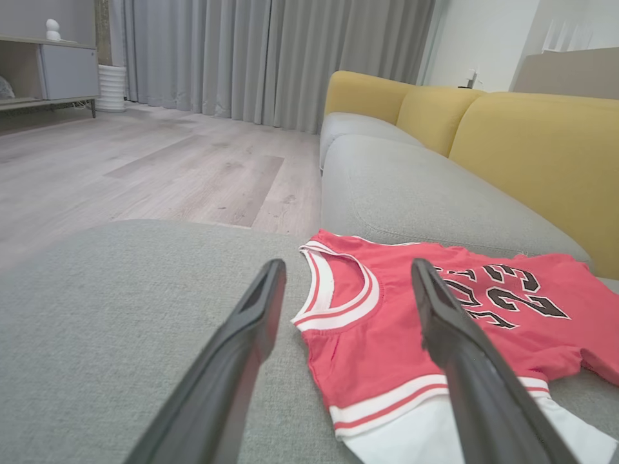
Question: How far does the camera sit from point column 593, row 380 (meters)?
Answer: The depth is 0.214 meters.

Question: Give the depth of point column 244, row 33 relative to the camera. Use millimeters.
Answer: The camera is 3190 millimeters from point column 244, row 33.

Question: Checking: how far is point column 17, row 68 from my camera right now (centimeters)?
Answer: Looks like 195.1 centimeters.

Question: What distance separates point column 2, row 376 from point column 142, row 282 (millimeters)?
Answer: Looks like 109 millimeters.

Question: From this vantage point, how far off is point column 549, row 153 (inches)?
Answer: It's about 33.1 inches away.

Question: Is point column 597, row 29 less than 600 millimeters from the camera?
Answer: nope

